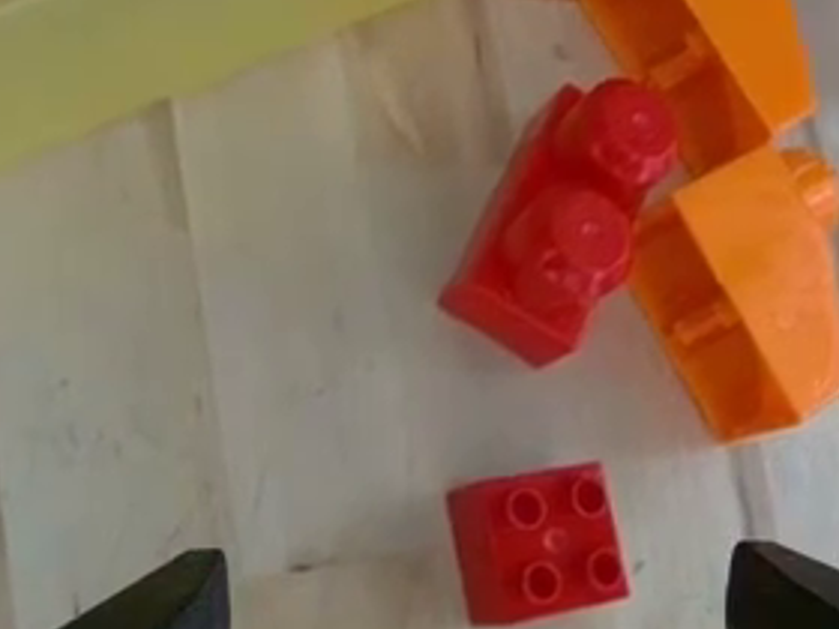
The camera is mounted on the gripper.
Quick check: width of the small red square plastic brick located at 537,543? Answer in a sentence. The span of the small red square plastic brick located at 537,543 from edge to edge is 0.036 m.
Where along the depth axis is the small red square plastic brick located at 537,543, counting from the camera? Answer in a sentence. Looking through the camera, the small red square plastic brick located at 537,543 is about 0.213 m away.
